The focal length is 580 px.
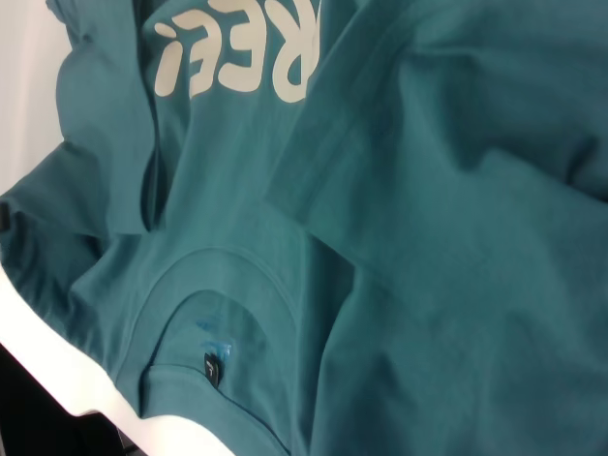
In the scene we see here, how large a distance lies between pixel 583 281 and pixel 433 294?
60 mm

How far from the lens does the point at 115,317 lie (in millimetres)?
411

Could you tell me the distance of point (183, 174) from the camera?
0.348m

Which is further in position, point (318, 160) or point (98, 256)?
point (98, 256)

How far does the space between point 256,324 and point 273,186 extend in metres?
0.084

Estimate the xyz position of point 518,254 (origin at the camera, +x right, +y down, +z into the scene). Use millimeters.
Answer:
(66, 8, 182)

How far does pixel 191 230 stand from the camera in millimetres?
345

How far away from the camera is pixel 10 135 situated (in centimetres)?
61.7

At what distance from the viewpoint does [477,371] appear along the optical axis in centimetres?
20.4

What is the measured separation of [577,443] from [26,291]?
413mm

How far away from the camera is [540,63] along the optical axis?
0.179m

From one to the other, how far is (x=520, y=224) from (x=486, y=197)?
0.045 ft

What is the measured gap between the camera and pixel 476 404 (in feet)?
0.671

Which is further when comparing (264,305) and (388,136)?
(264,305)

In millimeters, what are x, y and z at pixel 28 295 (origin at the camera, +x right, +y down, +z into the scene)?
(-213, 53, 461)

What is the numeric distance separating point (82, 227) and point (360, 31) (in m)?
0.309

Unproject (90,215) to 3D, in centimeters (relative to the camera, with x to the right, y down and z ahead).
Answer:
(-15.7, -0.9, 43.8)

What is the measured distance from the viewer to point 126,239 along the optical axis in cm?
40.0

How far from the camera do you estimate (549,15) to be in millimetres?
168

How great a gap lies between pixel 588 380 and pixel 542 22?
4.15 inches

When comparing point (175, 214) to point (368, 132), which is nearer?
point (368, 132)

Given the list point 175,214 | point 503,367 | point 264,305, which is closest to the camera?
point 503,367

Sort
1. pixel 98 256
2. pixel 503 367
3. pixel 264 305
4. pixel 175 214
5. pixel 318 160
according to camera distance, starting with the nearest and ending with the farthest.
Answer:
pixel 503 367 < pixel 318 160 < pixel 264 305 < pixel 175 214 < pixel 98 256
